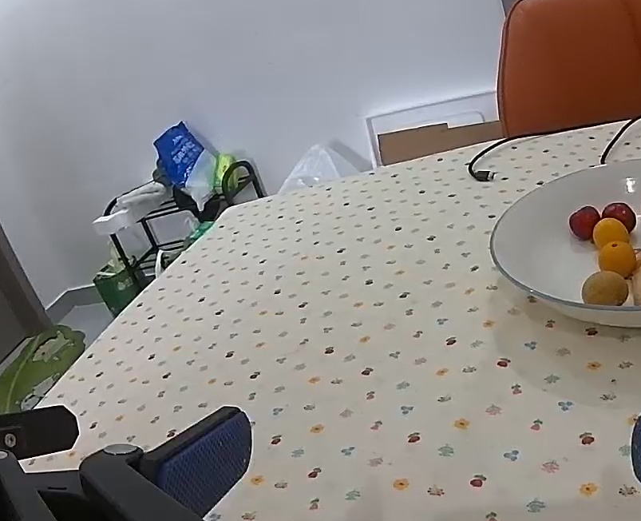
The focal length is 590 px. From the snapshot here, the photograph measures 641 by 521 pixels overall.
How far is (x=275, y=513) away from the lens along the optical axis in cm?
29.3

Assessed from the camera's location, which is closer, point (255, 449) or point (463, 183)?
point (255, 449)

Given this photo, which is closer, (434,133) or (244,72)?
(434,133)

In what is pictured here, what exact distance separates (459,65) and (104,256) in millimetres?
1851

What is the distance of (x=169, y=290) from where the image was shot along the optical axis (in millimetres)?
629

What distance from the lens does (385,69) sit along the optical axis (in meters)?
1.89

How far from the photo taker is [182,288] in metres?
0.62

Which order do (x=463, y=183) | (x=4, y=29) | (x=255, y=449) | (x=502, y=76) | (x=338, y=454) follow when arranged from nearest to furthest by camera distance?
(x=338, y=454) < (x=255, y=449) < (x=463, y=183) < (x=502, y=76) < (x=4, y=29)

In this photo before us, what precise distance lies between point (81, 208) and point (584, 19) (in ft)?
7.95

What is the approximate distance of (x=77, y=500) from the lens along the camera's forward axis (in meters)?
0.08

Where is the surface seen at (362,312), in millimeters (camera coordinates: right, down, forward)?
(31, 39, 445)

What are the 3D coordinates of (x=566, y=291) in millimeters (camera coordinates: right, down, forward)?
(159, 20, 365)

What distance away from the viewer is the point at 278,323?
18.85 inches

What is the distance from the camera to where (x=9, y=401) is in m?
2.30

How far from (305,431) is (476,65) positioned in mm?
1684

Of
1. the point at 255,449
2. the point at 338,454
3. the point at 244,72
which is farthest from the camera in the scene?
the point at 244,72

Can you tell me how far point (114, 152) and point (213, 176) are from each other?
59.1 centimetres

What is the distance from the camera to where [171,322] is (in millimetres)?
554

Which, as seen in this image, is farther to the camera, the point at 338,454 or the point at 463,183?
the point at 463,183

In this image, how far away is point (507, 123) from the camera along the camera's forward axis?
0.72 m

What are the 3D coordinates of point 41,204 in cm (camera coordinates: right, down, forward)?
(-139.6, -27.6, 272.6)

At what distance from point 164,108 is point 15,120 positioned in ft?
2.99

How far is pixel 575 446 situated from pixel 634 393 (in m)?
0.05
